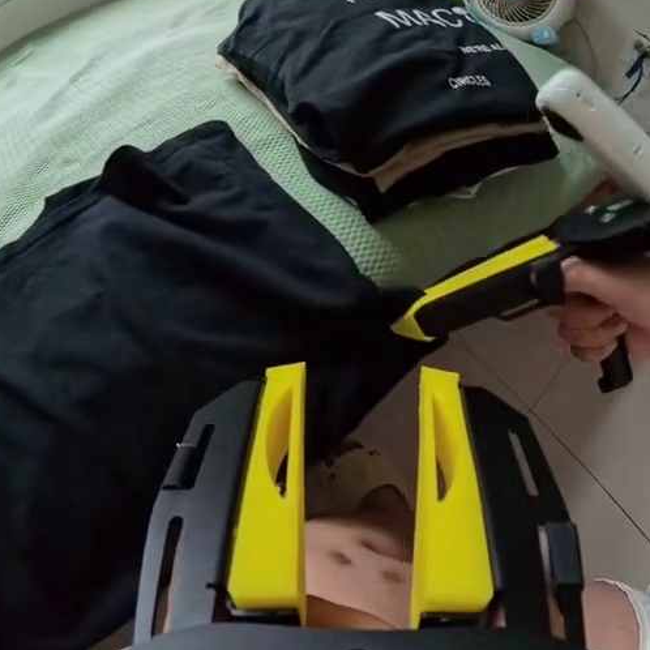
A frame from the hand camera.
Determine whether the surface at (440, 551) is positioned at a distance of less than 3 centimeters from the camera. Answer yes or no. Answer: No.
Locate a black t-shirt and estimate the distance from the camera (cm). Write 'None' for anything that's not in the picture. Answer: (86, 367), 25 centimeters
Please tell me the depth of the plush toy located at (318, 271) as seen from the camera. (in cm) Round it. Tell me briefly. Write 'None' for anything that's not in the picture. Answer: None
